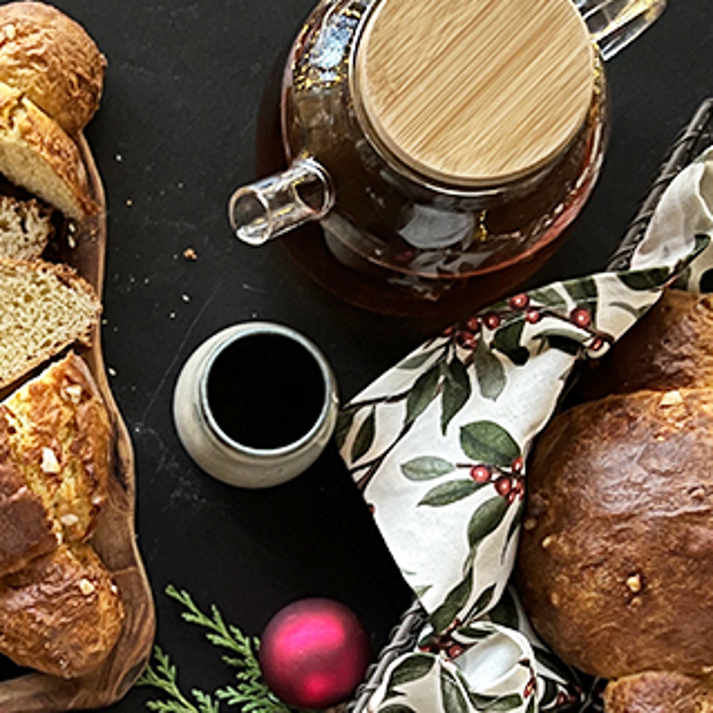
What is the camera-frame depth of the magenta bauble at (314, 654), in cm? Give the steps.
Edges: (314, 598), (314, 710)
Physical size across the view ~ 5.1 cm
Size in the image = 710 - 598 = 112 px
Focal length ~ 1870 px
Depth = focal length * physical size / size in the image = 1870 * 5.1 / 112 = 85.2 cm
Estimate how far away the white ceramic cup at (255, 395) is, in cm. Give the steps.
Edges: (255, 321), (255, 490)
Physical size across the view ~ 7.6 cm
Size in the image = 490 - 321 = 169 px
Depth = focal length * physical size / size in the image = 1870 * 7.6 / 169 = 84.1 cm
